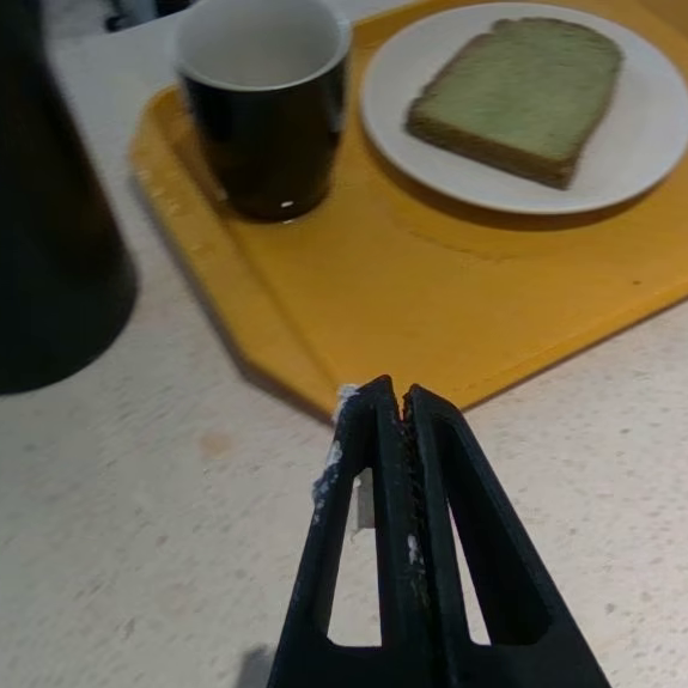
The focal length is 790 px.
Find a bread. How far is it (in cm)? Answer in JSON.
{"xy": [510, 109], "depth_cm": 46.2}
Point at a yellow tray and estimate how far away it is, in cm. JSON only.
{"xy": [419, 288], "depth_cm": 41.9}
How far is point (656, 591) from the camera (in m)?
0.333
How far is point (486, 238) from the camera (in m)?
0.444
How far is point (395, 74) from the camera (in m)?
0.497
